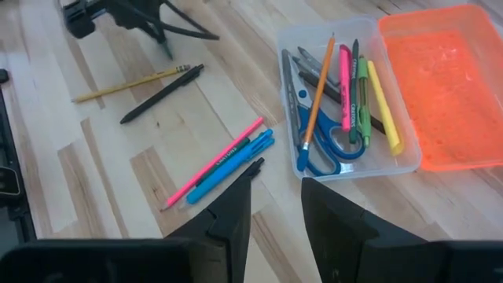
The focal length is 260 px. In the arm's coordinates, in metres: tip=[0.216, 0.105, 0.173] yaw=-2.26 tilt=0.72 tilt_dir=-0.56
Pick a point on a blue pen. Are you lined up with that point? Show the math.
Blue pen: at (264, 141)
Spot straight below the gripper: (280, 218)
Error right in the picture: about -0.017 m
Error up in the picture: about 0.093 m
Picture right, in the arm's axes = (cos(yaw), sin(yaw)) = (cos(-2.26), sin(-2.26)) = (-0.636, -0.772)
Picture up, in the arm's axes = (-sin(yaw), cos(yaw)) = (0.772, -0.636)
Move = error right * picture right + error up * picture up = -0.017 * (-0.636, -0.772) + 0.093 * (0.772, -0.636) = (0.083, -0.046) m
Target = tip + move = (0.216, 0.105) + (0.083, -0.046) = (0.299, 0.059) m
Distance to move = sqrt(0.083^2 + (-0.046)^2) = 0.095 m
Lined up (within 0.02 m)? 0.095 >= 0.02, so no
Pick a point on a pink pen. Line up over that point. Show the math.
Pink pen: at (344, 52)
Spot straight below the gripper: (280, 218)
Error right in the picture: about 0.094 m
Error up in the picture: about 0.216 m
Picture right, in the arm's axes = (cos(yaw), sin(yaw)) = (cos(-2.26), sin(-2.26)) = (-0.636, -0.772)
Picture up, in the arm's axes = (-sin(yaw), cos(yaw)) = (0.772, -0.636)
Move = error right * picture right + error up * picture up = 0.094 * (-0.636, -0.772) + 0.216 * (0.772, -0.636) = (0.107, -0.210) m
Target = tip + move = (0.216, 0.105) + (0.107, -0.210) = (0.323, -0.105) m
Distance to move = sqrt(0.107^2 + (-0.210)^2) = 0.236 m
Lined up already (within 0.02 m)? 0.236 >= 0.02, so no
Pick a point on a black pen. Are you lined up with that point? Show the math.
Black pen: at (192, 74)
Spot straight below the gripper: (280, 218)
Error right in the picture: about -0.120 m
Error up in the picture: about 0.204 m
Picture right, in the arm's axes = (cos(yaw), sin(yaw)) = (cos(-2.26), sin(-2.26)) = (-0.636, -0.772)
Picture up, in the arm's axes = (-sin(yaw), cos(yaw)) = (0.772, -0.636)
Move = error right * picture right + error up * picture up = -0.120 * (-0.636, -0.772) + 0.204 * (0.772, -0.636) = (0.234, -0.037) m
Target = tip + move = (0.216, 0.105) + (0.234, -0.037) = (0.450, 0.068) m
Distance to move = sqrt(0.234^2 + (-0.037)^2) = 0.237 m
Lined up (within 0.02 m)? 0.237 >= 0.02, so no
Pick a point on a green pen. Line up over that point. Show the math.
Green pen: at (364, 110)
Spot straight below the gripper: (280, 218)
Error right in the picture: about 0.103 m
Error up in the picture: about 0.121 m
Picture right, in the arm's axes = (cos(yaw), sin(yaw)) = (cos(-2.26), sin(-2.26)) = (-0.636, -0.772)
Picture up, in the arm's axes = (-sin(yaw), cos(yaw)) = (0.772, -0.636)
Move = error right * picture right + error up * picture up = 0.103 * (-0.636, -0.772) + 0.121 * (0.772, -0.636) = (0.028, -0.156) m
Target = tip + move = (0.216, 0.105) + (0.028, -0.156) = (0.244, -0.051) m
Distance to move = sqrt(0.028^2 + (-0.156)^2) = 0.158 m
Lined up already (within 0.02 m)? 0.158 >= 0.02, so no
